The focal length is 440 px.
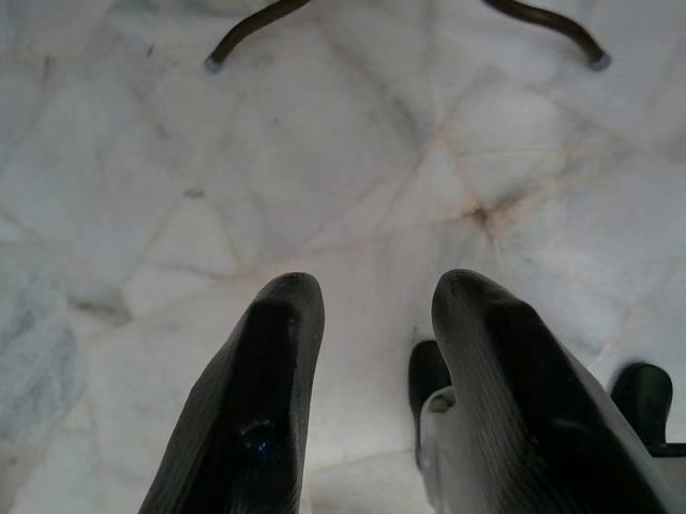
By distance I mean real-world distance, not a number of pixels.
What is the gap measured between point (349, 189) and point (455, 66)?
0.272 meters

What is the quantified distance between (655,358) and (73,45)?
3.798 feet

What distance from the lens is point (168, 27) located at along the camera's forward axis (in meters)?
0.835

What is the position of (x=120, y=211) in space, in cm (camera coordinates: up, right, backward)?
(8.8, -41.5, -79.1)

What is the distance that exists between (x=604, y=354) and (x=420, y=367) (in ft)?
0.884

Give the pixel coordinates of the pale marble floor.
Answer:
(322, 161)

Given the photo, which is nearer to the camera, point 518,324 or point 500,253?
point 518,324

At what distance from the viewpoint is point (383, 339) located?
674 mm

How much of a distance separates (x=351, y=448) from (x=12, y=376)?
59.3 centimetres

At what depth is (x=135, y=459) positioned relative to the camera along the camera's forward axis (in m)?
0.701

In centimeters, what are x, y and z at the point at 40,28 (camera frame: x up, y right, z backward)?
(45.9, -61.0, -85.7)

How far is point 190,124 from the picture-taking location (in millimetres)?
796

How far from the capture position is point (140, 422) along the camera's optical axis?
707mm

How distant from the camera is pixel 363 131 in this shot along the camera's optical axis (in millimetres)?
725

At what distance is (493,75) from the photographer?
0.711 m

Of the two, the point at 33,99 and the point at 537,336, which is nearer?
the point at 537,336

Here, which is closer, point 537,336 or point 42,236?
point 537,336

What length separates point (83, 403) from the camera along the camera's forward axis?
2.367 ft
